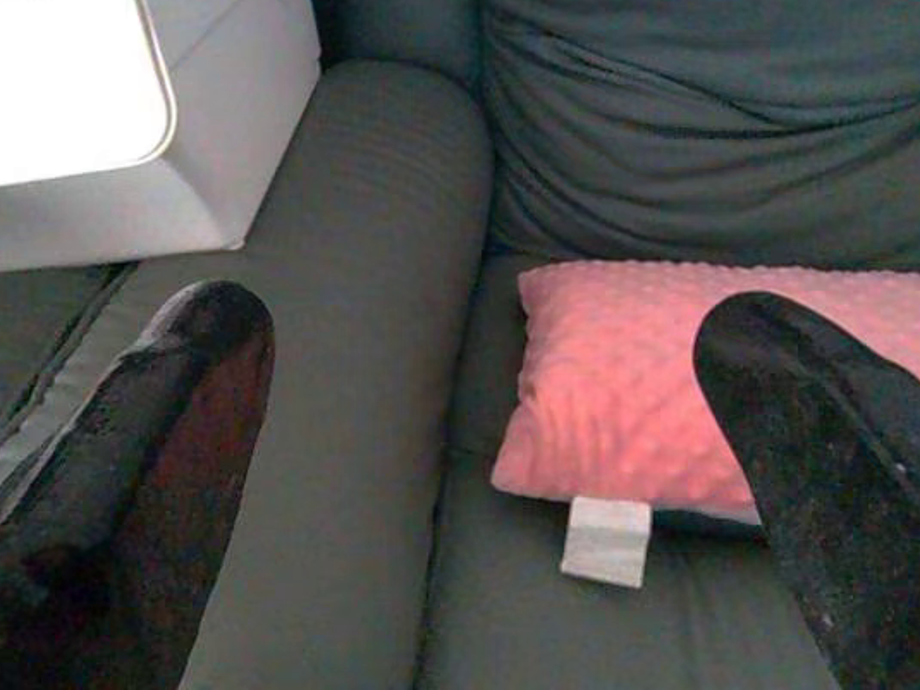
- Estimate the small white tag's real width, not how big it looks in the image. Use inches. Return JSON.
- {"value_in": 1.8}
